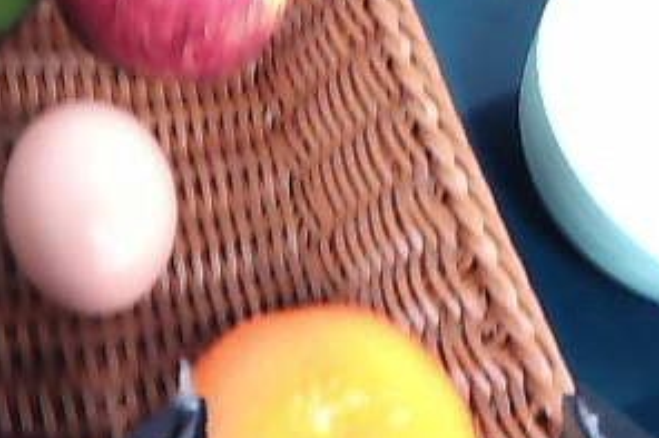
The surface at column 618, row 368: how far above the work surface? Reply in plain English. Relative to the work surface, the height of the surface at column 618, row 368 is 0.0 centimeters.
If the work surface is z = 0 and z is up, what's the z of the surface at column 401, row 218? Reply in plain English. Measured up from the work surface, the surface at column 401, row 218 is at 4.2 centimeters.
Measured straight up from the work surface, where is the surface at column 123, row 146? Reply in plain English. The surface at column 123, row 146 is 4.8 centimeters above the work surface.
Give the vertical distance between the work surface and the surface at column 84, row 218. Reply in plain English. The surface at column 84, row 218 is 4.9 centimeters above the work surface.
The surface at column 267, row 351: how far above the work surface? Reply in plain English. The surface at column 267, row 351 is 6.4 centimeters above the work surface.
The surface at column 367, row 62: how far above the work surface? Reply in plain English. Measured up from the work surface, the surface at column 367, row 62 is at 5.0 centimeters.
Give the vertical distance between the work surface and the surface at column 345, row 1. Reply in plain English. Measured up from the work surface, the surface at column 345, row 1 is at 5.0 centimeters.
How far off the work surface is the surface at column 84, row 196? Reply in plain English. The surface at column 84, row 196 is 4.9 centimeters above the work surface.
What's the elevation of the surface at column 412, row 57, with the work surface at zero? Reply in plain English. Relative to the work surface, the height of the surface at column 412, row 57 is 6.1 centimeters.
